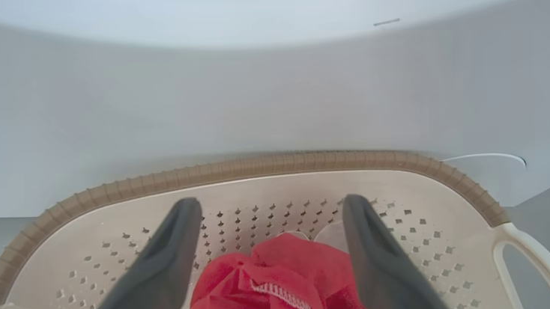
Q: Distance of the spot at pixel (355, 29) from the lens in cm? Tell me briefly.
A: 14.4 centimeters, roughly.
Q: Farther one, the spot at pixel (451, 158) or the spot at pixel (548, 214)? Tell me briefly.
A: The farther one is the spot at pixel (548, 214).
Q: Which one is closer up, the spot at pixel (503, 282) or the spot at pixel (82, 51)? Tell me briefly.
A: That would be the spot at pixel (82, 51).
